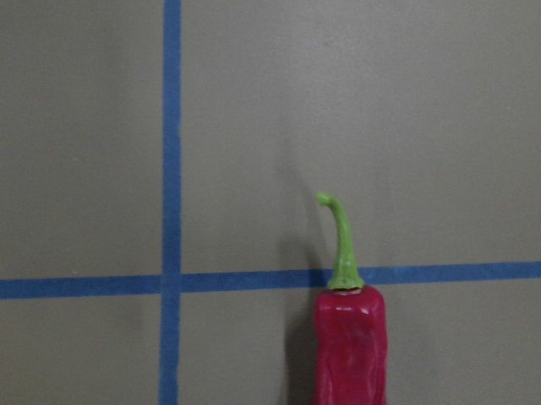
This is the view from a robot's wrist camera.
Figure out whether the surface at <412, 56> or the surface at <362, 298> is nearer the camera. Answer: The surface at <362, 298>.
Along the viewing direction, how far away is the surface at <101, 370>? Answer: 0.204 m.
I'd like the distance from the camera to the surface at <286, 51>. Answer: 0.232 m.
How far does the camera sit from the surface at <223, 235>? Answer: 0.217 m.
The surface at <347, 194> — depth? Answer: 0.226 m.
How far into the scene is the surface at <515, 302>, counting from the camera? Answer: 0.229 m.
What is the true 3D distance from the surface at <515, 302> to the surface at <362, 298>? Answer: 0.110 m.
